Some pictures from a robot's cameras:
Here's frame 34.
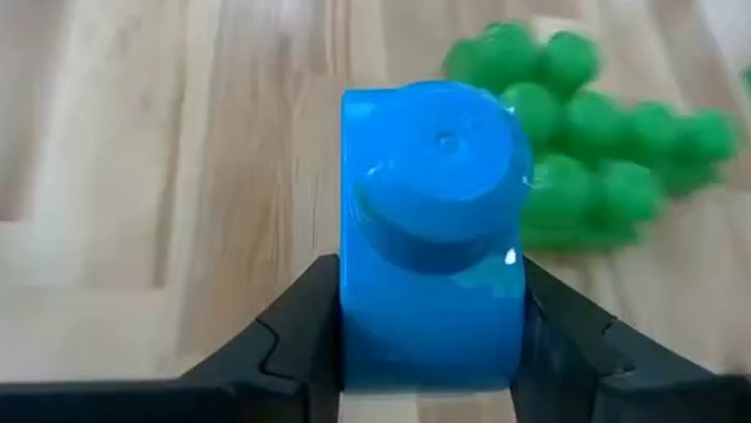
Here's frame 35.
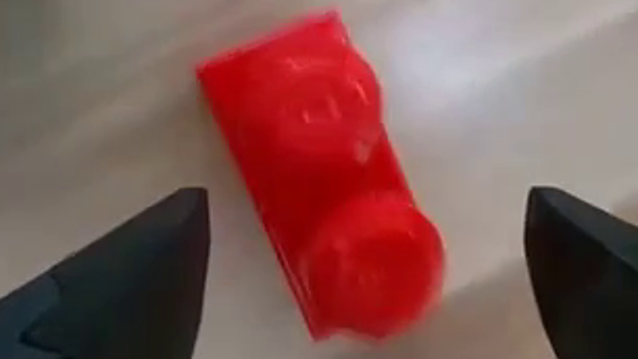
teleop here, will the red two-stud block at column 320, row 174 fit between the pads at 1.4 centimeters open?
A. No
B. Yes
A
